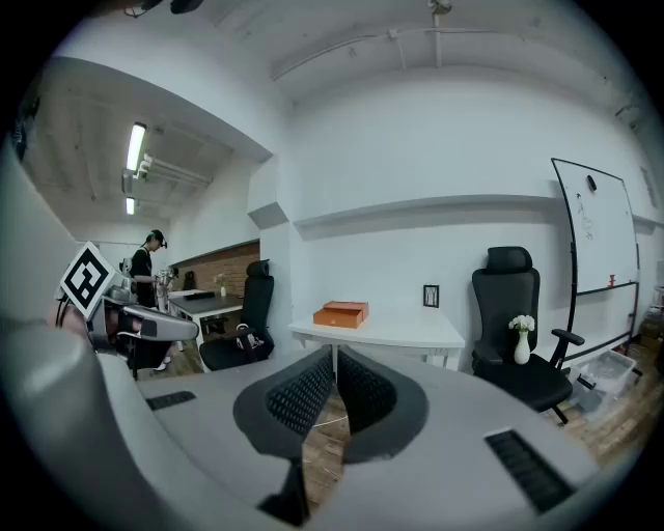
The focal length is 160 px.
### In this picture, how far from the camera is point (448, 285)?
roughly 1.20 m

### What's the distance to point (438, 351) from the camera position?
roughly 0.61 m

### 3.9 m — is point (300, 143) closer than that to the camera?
yes

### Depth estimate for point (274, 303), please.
roughly 1.74 m

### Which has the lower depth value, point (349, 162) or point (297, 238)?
point (349, 162)

